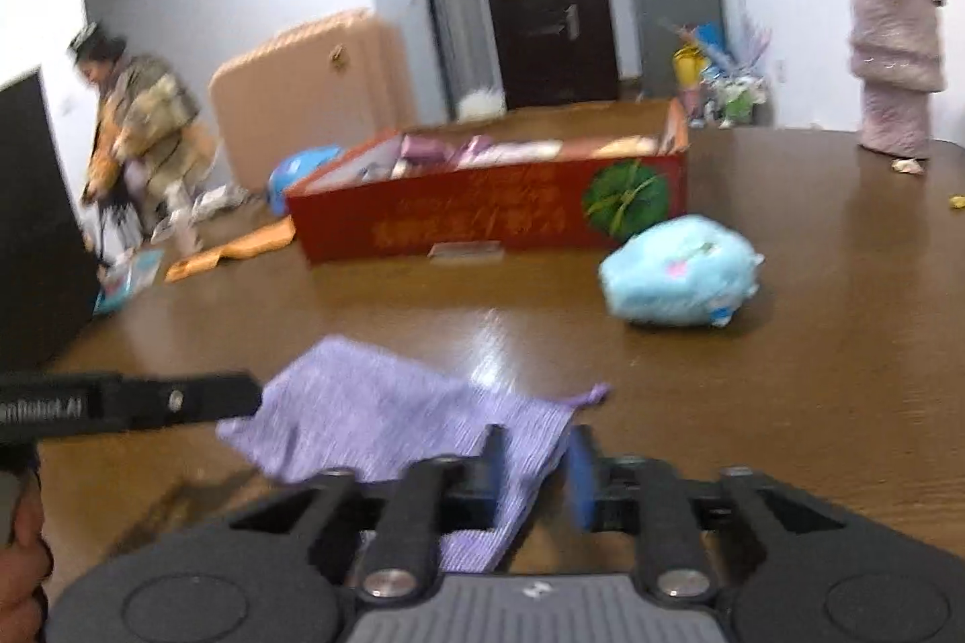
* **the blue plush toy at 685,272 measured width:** 3.2 in.
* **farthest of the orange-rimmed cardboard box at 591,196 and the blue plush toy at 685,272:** The orange-rimmed cardboard box.
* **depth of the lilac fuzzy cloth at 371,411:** 7.9 in.
